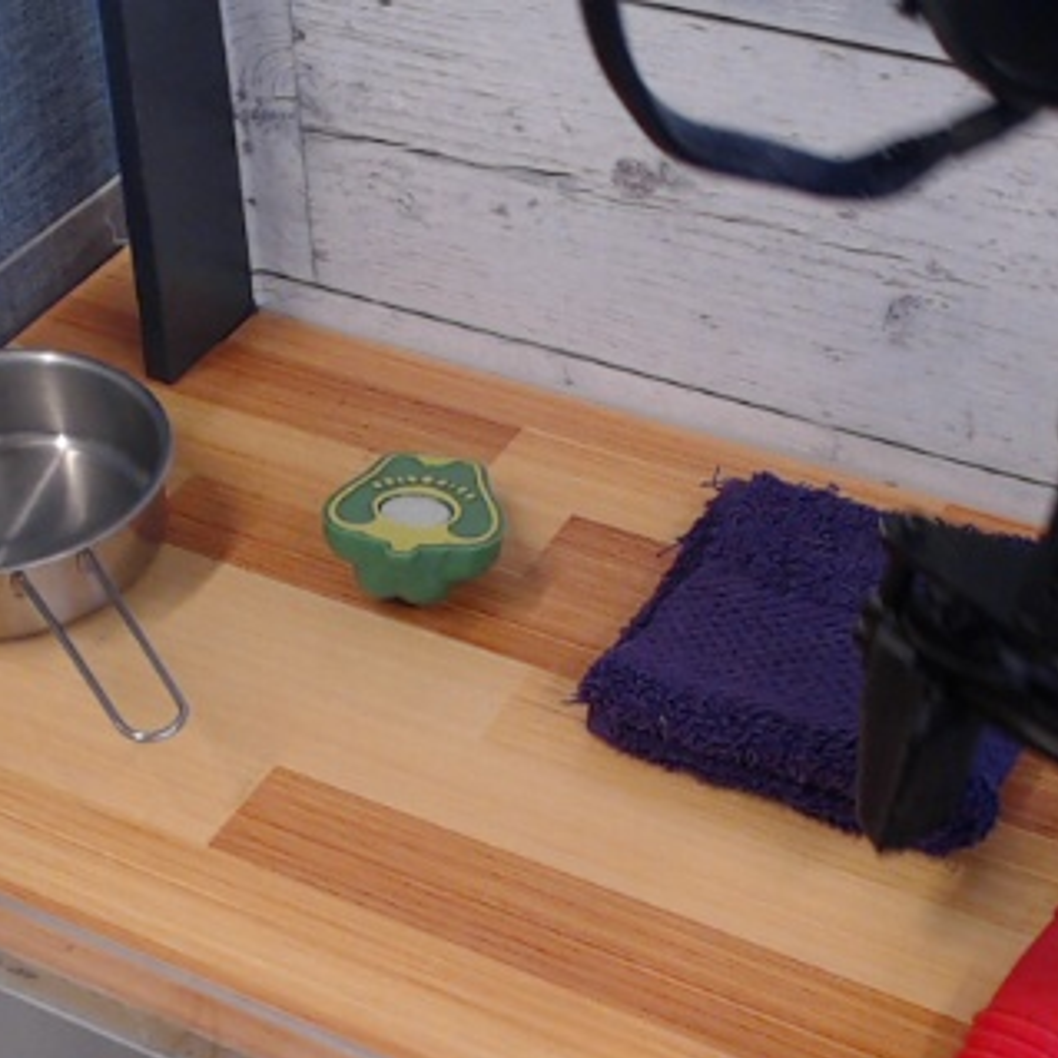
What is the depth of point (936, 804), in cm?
43.8
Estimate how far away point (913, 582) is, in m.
0.410
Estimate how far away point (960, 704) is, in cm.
40.8
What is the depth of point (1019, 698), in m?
0.396
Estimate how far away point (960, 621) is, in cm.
40.6
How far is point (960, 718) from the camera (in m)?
0.423
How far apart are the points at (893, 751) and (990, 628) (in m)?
0.032
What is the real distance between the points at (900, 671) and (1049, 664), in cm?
3.6
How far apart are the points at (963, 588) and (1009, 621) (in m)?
0.013
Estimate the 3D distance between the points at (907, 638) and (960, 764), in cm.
4.5
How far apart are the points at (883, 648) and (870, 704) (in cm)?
1.4
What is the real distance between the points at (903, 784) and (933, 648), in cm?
3.2
